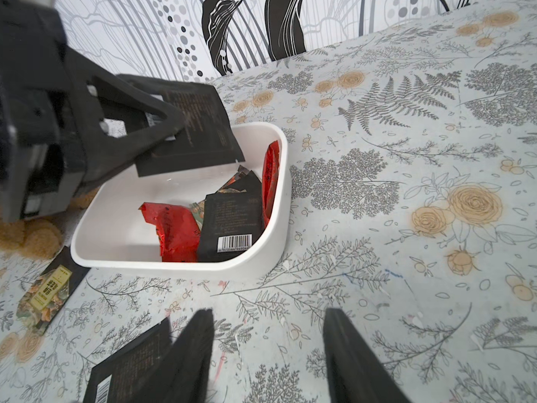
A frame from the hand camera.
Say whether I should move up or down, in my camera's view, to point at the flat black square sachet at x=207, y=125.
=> up
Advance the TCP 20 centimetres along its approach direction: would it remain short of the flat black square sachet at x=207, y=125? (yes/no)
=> no
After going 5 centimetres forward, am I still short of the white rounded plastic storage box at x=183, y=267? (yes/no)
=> yes
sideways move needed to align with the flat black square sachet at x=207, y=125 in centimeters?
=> 5.4 centimetres left
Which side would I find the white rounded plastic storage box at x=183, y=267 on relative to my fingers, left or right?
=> left
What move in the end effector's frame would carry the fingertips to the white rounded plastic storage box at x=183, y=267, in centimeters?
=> 7.2 centimetres left, then 7.0 centimetres down, then 9.6 centimetres forward
